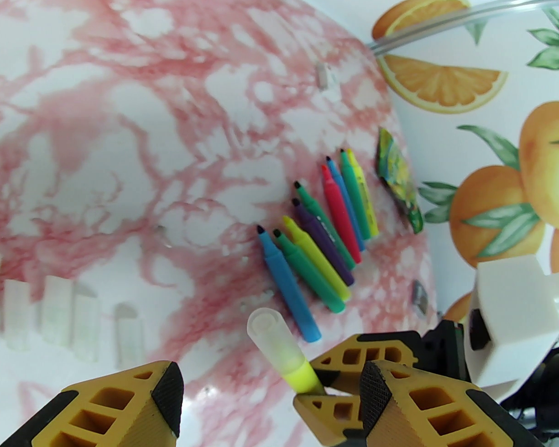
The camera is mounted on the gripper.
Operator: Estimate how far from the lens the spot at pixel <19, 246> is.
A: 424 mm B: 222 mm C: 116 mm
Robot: C: 116 mm
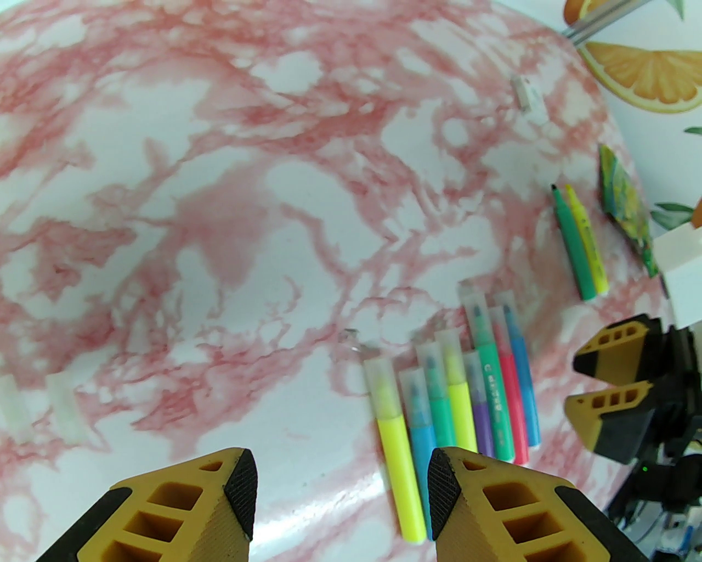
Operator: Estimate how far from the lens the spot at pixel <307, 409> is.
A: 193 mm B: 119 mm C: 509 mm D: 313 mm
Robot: A: 193 mm
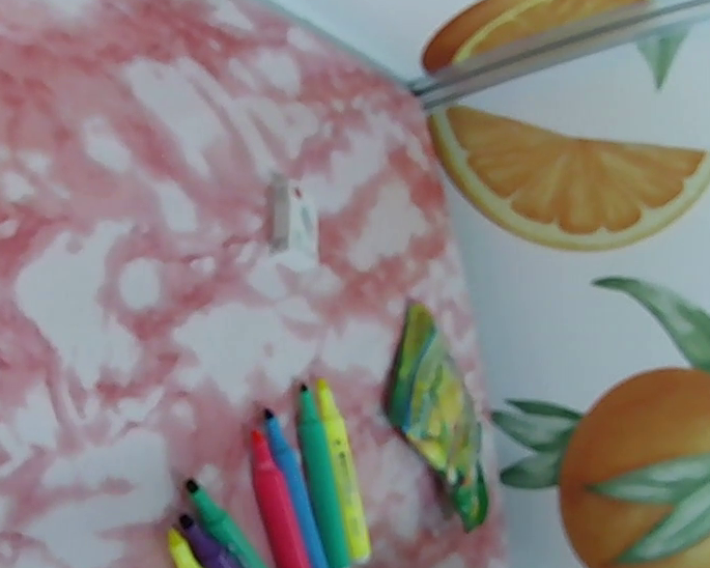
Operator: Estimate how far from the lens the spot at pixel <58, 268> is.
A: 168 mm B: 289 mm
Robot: B: 289 mm
